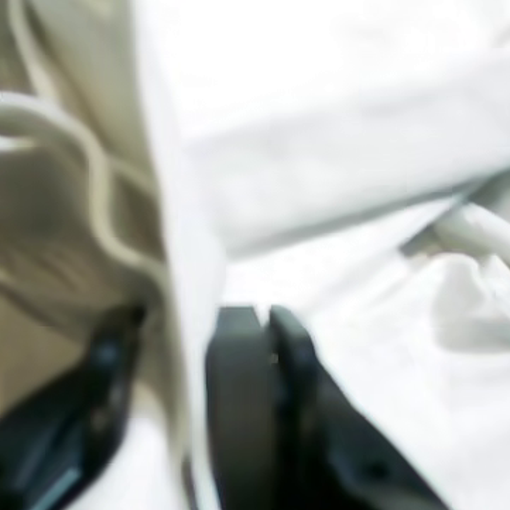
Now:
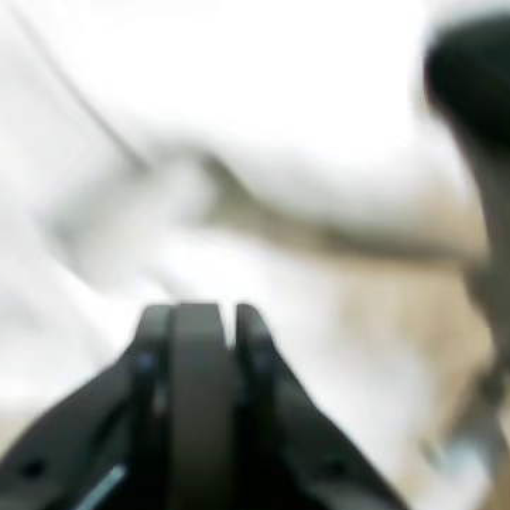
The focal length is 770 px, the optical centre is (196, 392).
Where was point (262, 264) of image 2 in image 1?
out of view
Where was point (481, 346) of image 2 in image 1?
out of view
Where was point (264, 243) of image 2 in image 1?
out of view
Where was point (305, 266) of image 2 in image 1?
out of view
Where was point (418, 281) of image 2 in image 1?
out of view
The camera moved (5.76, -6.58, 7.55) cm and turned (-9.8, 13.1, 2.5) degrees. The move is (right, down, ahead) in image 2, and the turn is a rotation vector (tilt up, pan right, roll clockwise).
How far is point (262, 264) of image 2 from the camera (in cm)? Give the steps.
In image 1: out of view, so can't triangulate
Depth ~ 18.4 cm
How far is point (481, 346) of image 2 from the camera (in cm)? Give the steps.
In image 1: out of view, so can't triangulate
Depth ~ 22.9 cm
